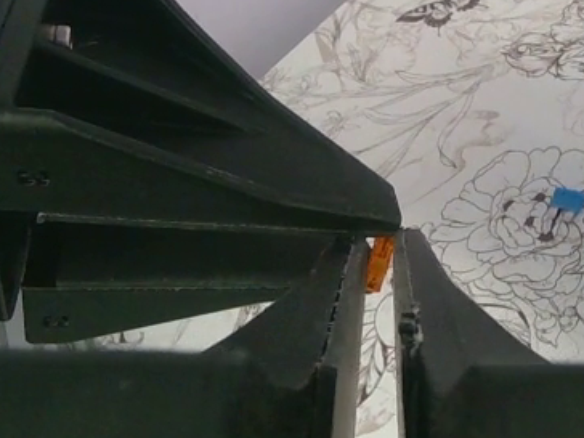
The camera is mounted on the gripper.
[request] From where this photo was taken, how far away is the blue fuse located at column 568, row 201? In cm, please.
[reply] 33.1 centimeters
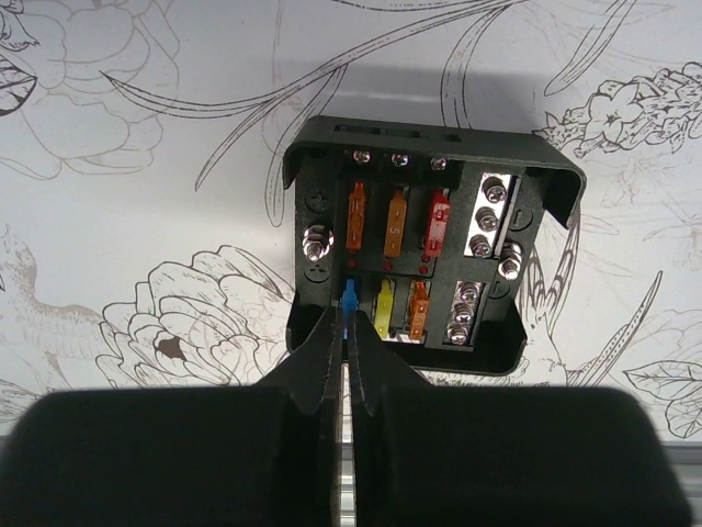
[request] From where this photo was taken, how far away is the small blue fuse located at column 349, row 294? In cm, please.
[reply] 15.4 centimeters
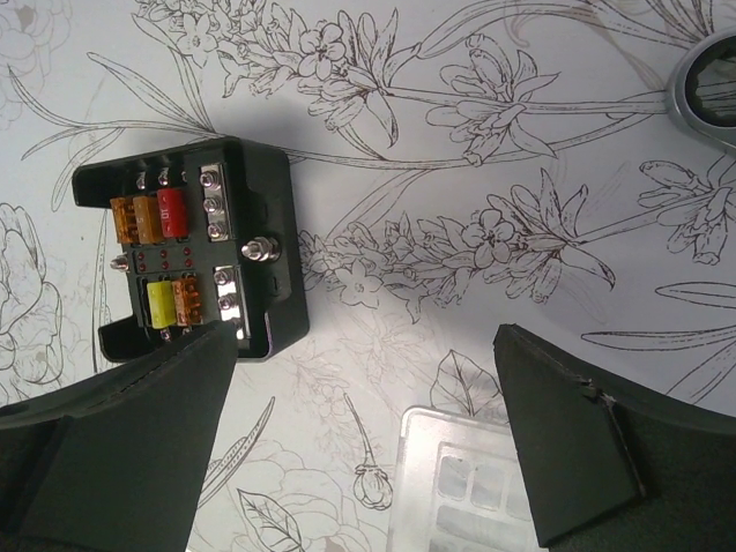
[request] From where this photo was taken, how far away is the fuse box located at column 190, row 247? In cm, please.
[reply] 18.7 centimeters
